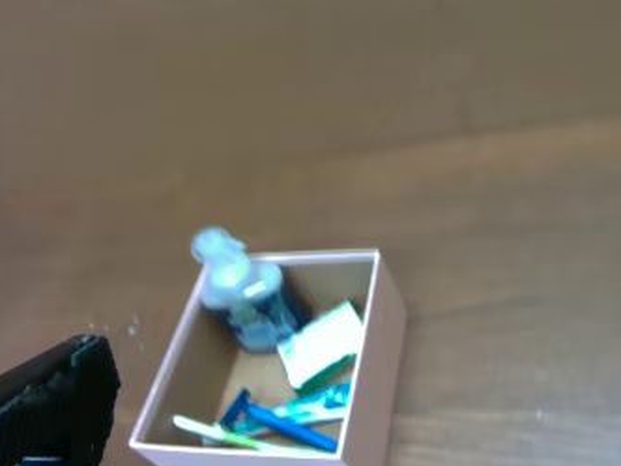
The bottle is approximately 0.074 meters in width.
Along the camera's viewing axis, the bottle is 0.572 meters out.
